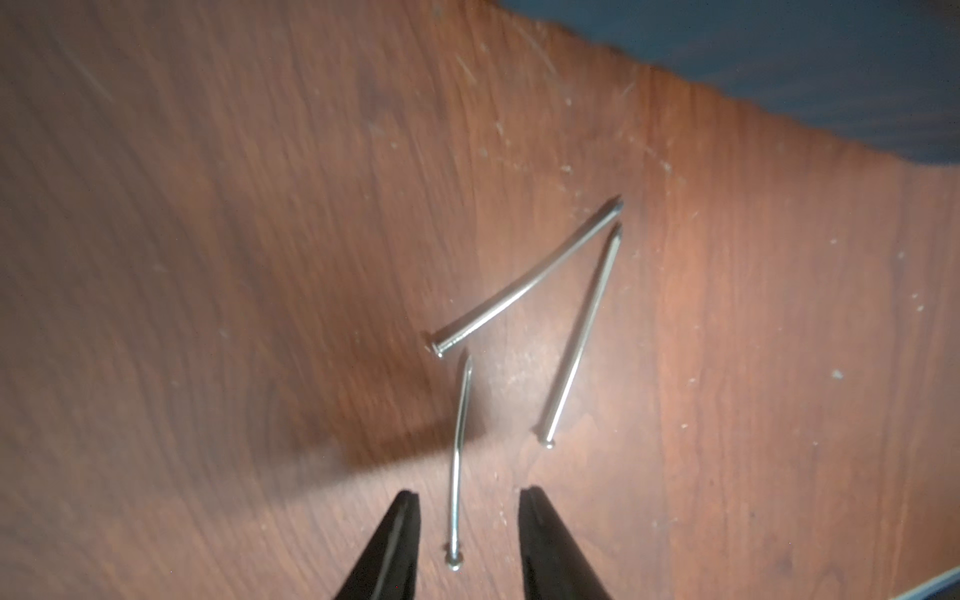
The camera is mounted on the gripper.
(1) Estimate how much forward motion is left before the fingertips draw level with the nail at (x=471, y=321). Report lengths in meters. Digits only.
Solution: 0.030
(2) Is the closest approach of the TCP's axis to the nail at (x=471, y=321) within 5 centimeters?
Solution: yes
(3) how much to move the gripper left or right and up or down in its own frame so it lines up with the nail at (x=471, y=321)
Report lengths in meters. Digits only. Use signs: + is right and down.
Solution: -0.001, -0.035
